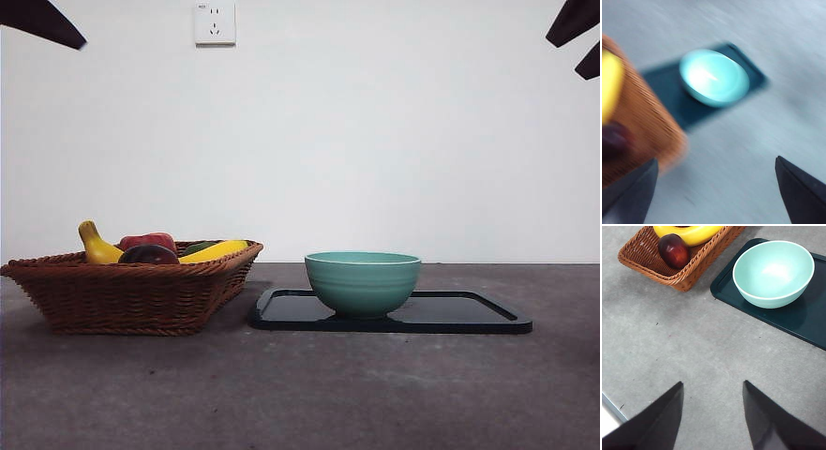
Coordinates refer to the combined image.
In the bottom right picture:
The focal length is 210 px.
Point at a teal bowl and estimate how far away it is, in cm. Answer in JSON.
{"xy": [773, 272], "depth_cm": 37.3}
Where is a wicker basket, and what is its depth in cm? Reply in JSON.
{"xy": [647, 261], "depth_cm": 48.0}
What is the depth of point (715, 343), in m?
0.354
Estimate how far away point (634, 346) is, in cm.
39.5
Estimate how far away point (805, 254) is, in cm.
32.2
